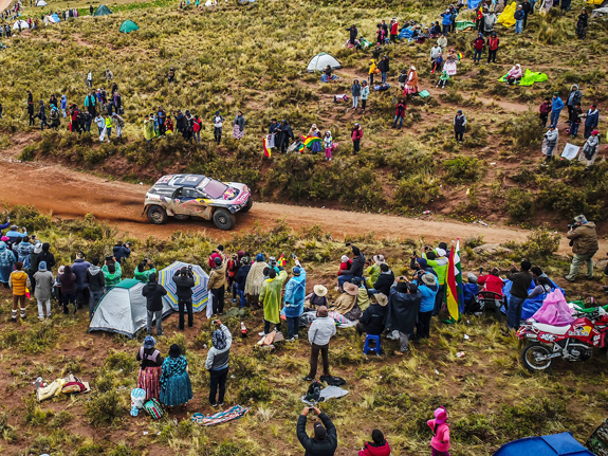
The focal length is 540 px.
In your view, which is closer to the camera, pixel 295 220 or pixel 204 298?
pixel 204 298

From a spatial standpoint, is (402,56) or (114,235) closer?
(114,235)

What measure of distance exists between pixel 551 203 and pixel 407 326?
34.6 feet

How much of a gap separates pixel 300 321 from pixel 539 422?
18.5 feet

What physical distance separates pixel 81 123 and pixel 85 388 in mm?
20027

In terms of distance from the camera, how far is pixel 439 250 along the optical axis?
508 inches

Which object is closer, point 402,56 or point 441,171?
point 441,171

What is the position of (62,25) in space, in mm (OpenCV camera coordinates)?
(-22223, -18617, 49209)

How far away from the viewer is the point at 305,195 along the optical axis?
2284cm

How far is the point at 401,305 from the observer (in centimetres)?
1121

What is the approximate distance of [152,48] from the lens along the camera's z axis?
137ft

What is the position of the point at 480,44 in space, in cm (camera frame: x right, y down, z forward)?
(973, -1008, 2962)

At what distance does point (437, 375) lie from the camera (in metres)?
11.1

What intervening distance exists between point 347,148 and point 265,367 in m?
13.9

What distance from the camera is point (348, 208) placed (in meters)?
21.9

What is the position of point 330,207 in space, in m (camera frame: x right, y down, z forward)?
(1.09, -0.83, 22.23)

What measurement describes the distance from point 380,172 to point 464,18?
18862 millimetres

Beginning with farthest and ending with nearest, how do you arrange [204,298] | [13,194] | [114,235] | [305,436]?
[13,194] > [114,235] > [204,298] > [305,436]

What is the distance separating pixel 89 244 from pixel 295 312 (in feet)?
30.4

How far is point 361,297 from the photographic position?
41.9 feet

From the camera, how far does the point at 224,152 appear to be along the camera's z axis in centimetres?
2526

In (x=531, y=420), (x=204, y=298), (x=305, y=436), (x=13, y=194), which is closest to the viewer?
(x=305, y=436)

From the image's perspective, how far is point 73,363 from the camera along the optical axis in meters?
11.9
